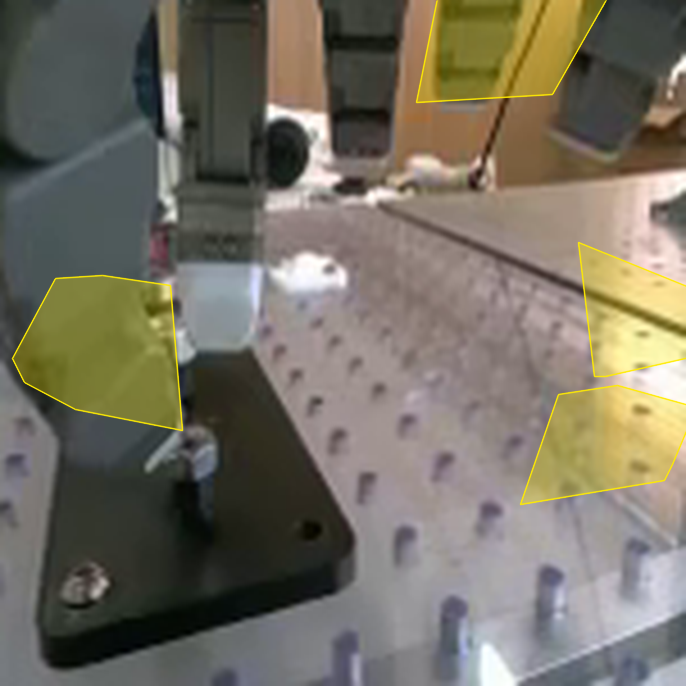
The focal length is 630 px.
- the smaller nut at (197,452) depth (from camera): 5.8 inches
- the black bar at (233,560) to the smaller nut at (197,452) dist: 0.9 inches
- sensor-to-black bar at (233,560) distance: 5.4 inches
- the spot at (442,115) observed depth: 117.5 inches
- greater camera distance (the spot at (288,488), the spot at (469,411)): the spot at (469,411)
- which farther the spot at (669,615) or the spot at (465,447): the spot at (465,447)
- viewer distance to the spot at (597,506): 6.5 inches
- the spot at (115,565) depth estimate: 5.4 inches
